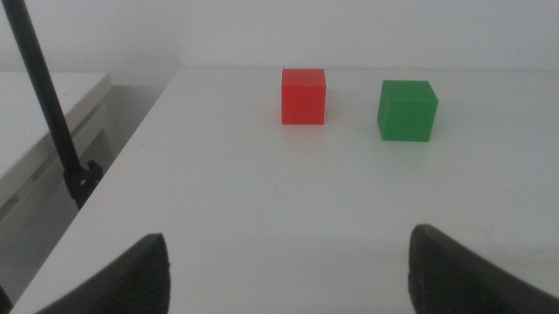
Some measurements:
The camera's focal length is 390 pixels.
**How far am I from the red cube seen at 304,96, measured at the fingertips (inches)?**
About 13.7 in.

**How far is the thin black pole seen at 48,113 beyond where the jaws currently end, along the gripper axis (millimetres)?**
About 319 mm.

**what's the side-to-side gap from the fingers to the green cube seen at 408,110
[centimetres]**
Right: 13.1 cm.

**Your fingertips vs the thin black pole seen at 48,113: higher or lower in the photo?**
Lower.

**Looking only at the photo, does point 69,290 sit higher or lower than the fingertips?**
Lower.

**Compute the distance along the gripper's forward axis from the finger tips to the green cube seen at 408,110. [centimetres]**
About 30.2 cm.

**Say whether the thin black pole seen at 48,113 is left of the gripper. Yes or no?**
Yes.

